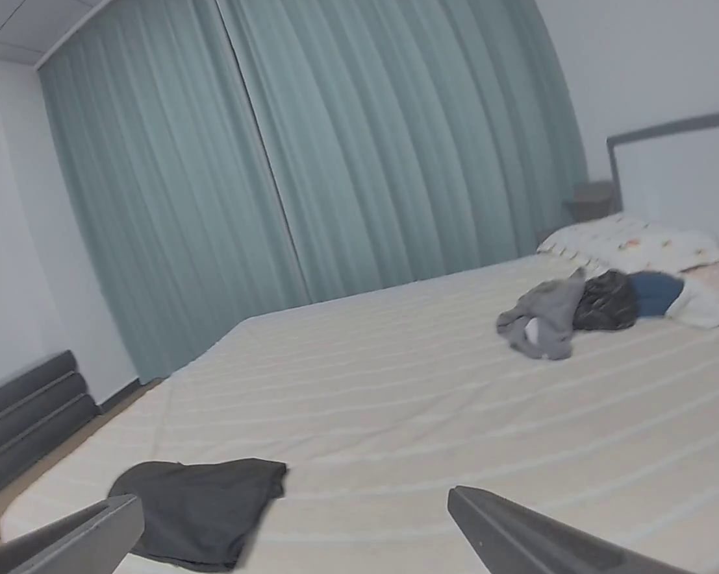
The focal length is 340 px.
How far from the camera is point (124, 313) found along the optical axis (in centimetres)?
218.9

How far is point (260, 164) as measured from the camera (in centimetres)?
184.3

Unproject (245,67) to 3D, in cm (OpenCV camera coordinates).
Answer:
(-59.1, -128.6, 171.0)

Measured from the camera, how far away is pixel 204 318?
6.925 ft

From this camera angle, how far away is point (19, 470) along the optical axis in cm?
116.2

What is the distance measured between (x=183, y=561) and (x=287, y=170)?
6.038 ft

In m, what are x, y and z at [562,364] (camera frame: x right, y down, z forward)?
(0.404, 0.140, 0.619)

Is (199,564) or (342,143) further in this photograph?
(342,143)

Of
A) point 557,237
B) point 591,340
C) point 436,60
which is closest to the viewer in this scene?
point 591,340

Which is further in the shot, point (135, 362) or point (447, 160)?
point (135, 362)

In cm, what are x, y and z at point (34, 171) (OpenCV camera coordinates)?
(-227.3, -94.5, 168.6)

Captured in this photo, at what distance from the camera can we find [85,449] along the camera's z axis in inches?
24.55

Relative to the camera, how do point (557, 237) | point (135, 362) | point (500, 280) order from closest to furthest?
point (500, 280) → point (557, 237) → point (135, 362)

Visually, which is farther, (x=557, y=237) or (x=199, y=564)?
(x=557, y=237)

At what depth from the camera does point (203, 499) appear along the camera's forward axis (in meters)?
0.417

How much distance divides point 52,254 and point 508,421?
2.741 m

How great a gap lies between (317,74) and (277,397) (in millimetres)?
1709

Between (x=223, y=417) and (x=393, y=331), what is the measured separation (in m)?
0.559

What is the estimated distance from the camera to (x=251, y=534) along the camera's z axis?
36.0 cm

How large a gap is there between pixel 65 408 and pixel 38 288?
0.892 metres

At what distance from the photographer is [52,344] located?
176.2 cm

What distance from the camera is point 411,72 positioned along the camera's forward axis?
5.460ft

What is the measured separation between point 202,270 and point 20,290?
1458 mm
